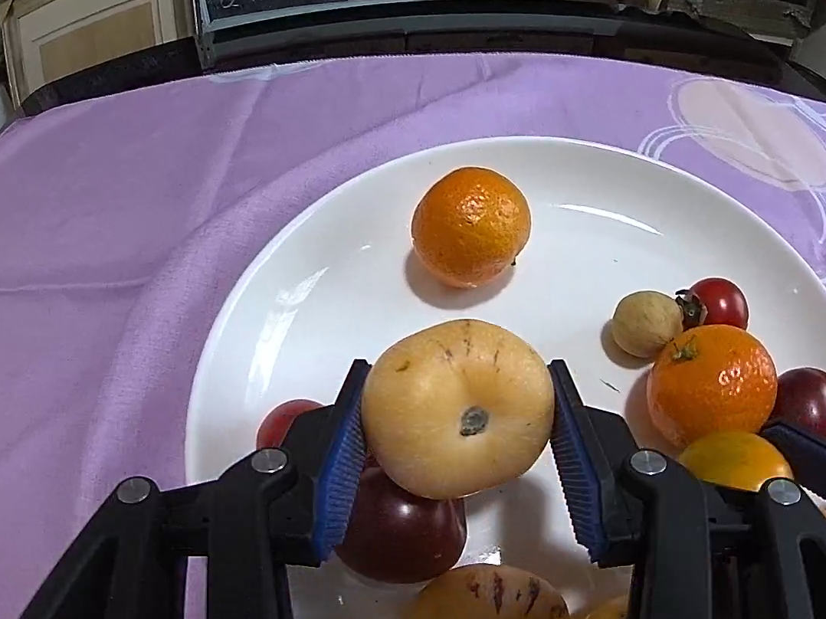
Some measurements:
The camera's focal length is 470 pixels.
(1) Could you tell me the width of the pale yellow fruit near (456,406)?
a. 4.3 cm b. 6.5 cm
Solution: a
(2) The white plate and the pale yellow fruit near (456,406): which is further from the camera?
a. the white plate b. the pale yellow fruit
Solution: a
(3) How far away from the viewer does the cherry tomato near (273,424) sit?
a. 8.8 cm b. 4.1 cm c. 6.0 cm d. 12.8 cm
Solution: d
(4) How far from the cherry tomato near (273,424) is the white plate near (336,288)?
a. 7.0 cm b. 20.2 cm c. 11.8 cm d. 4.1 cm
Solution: a
